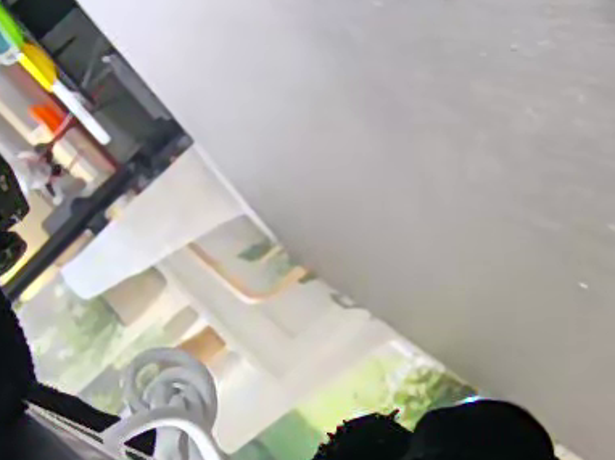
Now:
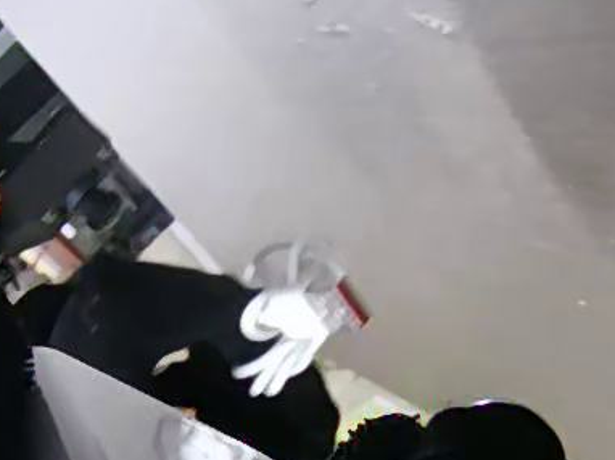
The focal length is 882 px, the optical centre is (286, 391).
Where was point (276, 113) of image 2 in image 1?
[276, 50]
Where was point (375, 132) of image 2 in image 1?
[374, 83]
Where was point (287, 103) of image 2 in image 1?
[287, 41]
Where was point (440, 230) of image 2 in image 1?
[443, 190]
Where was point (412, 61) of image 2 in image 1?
[404, 14]
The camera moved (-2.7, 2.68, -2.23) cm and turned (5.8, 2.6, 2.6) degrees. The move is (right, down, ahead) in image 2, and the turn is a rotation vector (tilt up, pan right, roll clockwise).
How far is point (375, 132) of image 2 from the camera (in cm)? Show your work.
Same point in image 1: (374, 83)
Lens distortion: small
Without the rotation = (374, 83) rotated by (-5.8, -2.6, -2.6) degrees = (320, 178)
Parallax in x = 320 - 375 = -55 px
Pixels from centre = 320 - 286 = 34 px
Depth = (focal length * move right - pixels from centre * move ahead) / parallax = (882 * (-2.7) - 34 * (-2.23)) / (-55) = (-2381.4 - (-75.82)) / (-55) = -2305.58 / (-55) = 41.9 cm
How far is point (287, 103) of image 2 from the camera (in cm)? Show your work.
Same point in image 1: (287, 41)
Lens distortion: small
Without the rotation = (287, 41) rotated by (-5.8, -2.6, -2.6) degrees = (234, 141)
Parallax in x = 234 - 287 = -53 px
Pixels from centre = 234 - 286 = -52 px
Depth = (focal length * move right - pixels from centre * move ahead) / parallax = (882 * (-2.7) - (-52) * (-2.23)) / (-53) = (-2381.4 - 115.96) / (-53) = -2497.36 / (-53) = 47.1 cm
